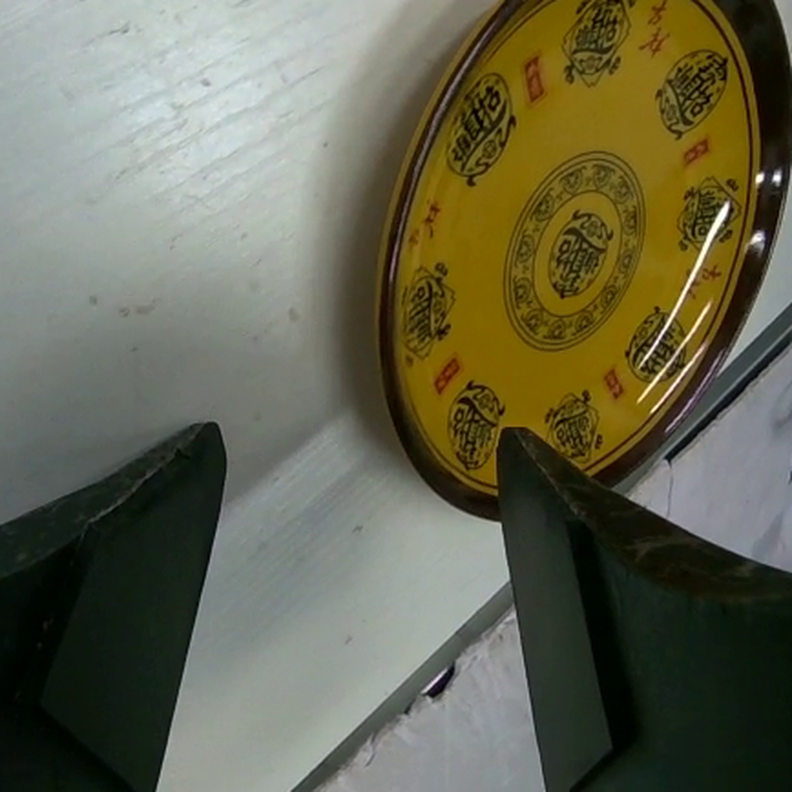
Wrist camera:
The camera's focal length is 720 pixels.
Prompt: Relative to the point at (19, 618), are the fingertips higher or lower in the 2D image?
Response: In the 2D image, the fingertips appear higher than the point at (19, 618).

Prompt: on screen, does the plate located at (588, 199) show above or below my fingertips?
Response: The plate located at (588, 199) appears above the fingertips in the photo.

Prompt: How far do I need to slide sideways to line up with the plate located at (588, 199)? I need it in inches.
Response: Something like 2.3 inches to the right.

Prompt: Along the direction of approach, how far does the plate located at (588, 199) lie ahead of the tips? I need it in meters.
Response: 0.071 meters forward.

